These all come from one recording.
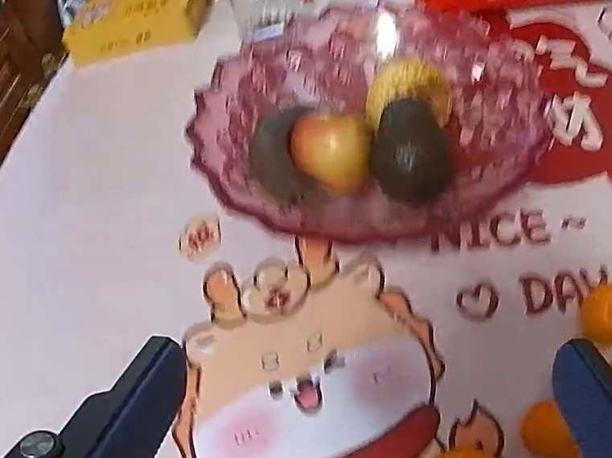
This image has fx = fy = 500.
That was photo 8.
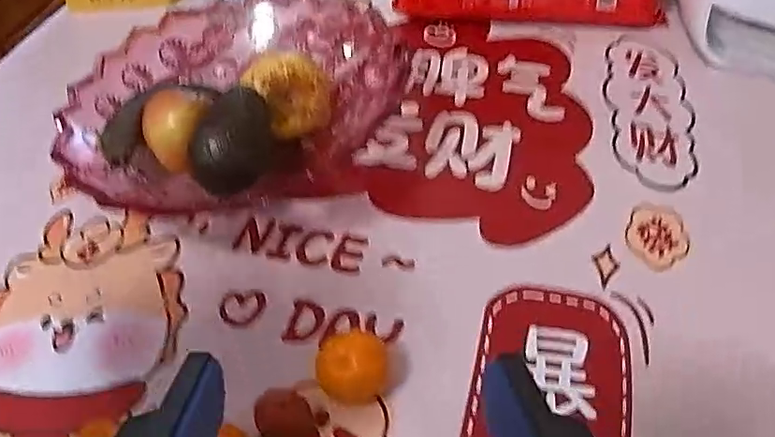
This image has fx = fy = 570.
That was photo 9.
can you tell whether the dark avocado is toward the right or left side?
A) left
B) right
A) left
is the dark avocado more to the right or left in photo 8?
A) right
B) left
A) right
